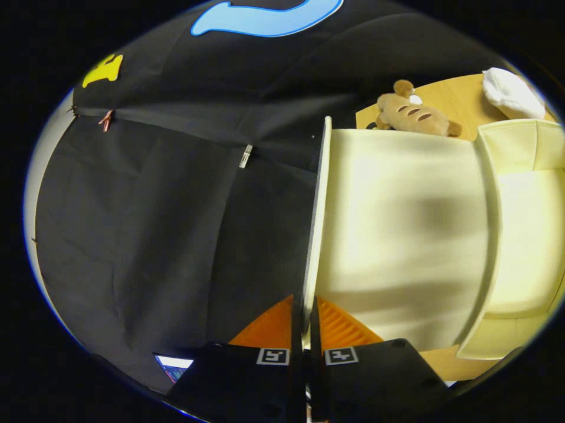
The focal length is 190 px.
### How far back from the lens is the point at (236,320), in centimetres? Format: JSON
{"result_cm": 62.3}

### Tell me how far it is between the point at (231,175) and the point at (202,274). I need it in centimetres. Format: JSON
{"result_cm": 43.8}

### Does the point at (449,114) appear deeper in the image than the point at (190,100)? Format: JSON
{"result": false}

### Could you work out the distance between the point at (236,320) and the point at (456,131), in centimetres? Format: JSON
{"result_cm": 93.0}

